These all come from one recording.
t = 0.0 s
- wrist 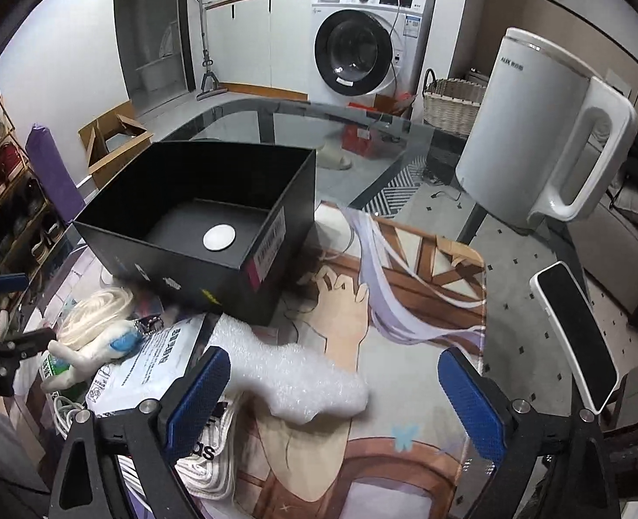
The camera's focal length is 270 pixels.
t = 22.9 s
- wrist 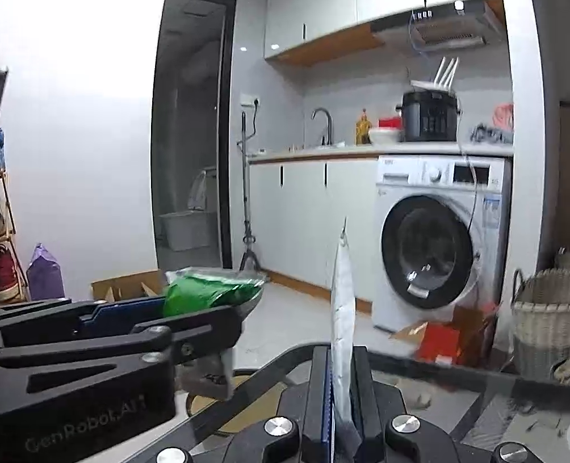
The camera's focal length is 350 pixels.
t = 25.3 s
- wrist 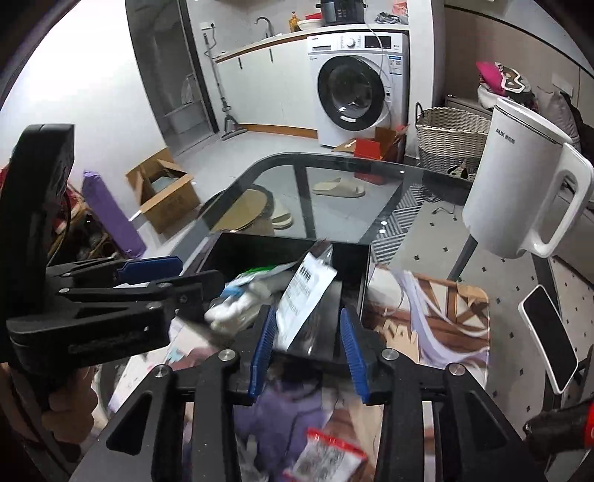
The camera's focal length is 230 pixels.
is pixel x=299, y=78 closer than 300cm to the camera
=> yes
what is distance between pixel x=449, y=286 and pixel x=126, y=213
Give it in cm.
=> 166.1
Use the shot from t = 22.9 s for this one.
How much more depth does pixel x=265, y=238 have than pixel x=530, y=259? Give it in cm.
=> 139.7
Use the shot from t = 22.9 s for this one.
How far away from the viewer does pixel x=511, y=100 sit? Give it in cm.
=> 149.9
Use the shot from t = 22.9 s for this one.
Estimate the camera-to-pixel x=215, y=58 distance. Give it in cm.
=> 235.2
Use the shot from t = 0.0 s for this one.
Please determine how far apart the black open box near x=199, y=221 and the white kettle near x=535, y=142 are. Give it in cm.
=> 34.9
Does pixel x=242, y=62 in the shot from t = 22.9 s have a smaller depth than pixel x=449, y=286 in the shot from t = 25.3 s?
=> no
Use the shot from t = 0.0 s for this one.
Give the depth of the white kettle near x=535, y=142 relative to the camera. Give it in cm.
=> 18.7
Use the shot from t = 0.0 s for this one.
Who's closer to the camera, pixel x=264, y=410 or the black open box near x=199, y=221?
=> pixel x=264, y=410
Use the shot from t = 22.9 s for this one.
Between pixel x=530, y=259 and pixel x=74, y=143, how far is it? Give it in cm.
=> 190.4
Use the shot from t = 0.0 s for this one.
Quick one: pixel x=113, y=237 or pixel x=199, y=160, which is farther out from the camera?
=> pixel x=199, y=160
